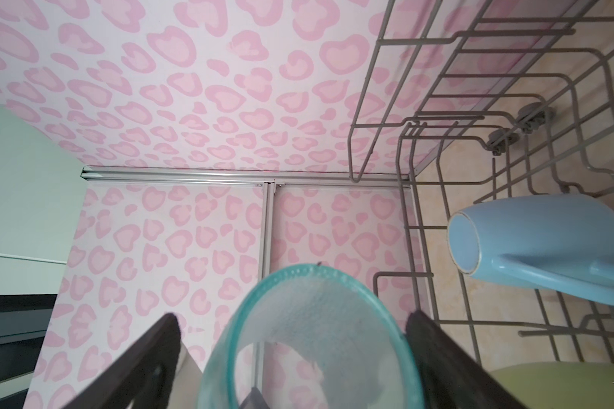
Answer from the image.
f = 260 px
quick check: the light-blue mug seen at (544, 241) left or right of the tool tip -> Should be right.
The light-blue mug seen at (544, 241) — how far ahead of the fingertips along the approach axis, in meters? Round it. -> 0.10 meters along the approach axis.
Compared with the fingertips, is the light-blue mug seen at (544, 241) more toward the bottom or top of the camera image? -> The light-blue mug seen at (544, 241) is nearer the top of the camera image than the fingertips.
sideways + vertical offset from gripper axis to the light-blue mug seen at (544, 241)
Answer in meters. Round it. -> It's 0.21 meters right and 0.05 meters down.
